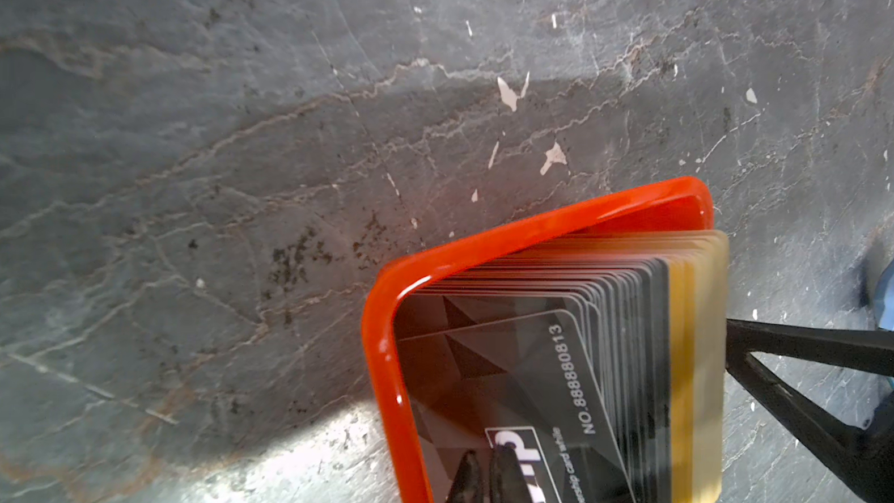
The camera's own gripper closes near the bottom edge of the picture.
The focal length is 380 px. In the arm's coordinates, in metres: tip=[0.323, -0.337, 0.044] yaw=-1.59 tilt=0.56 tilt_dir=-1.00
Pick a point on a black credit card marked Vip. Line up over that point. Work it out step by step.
Black credit card marked Vip: at (520, 437)
Going straight down, the gripper lands at: (475, 463)
Gap right in the picture ≈ 0.010 m
Gap up in the picture ≈ 0.008 m
Picture right, in the arm's axes = (cos(yaw), sin(yaw)) = (cos(-1.59), sin(-1.59)) = (-0.019, -1.000)
Picture up, in the arm's axes = (-sin(yaw), cos(yaw)) = (1.000, -0.019)
Move = gap right × picture right + gap up × picture up = 0.010 × (-0.019, -1.000) + 0.008 × (1.000, -0.019) = (0.008, -0.010) m
Target = tip + move = (0.323, -0.337) + (0.008, -0.010) = (0.331, -0.347) m
Distance to move = √(0.008² + (-0.010)²) = 0.013 m
Lined up before the move (within 0.02 m)? 0.013 < 0.02, so yes
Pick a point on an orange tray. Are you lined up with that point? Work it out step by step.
Orange tray: at (668, 206)
Going straight down, the gripper lands at: (475, 463)
Gap right in the picture ≈ 0.054 m
Gap up in the picture ≈ 0.062 m
Picture right, in the arm's axes = (cos(yaw), sin(yaw)) = (cos(-1.59), sin(-1.59)) = (-0.019, -1.000)
Picture up, in the arm's axes = (-sin(yaw), cos(yaw)) = (1.000, -0.019)
Move = gap right × picture right + gap up × picture up = 0.054 × (-0.019, -1.000) + 0.062 × (1.000, -0.019) = (0.061, -0.055) m
Target = tip + move = (0.323, -0.337) + (0.061, -0.055) = (0.384, -0.392) m
Distance to move = √(0.061² + (-0.055)²) = 0.082 m
Lined up (within 0.02 m)? 0.082 ≥ 0.02, so no
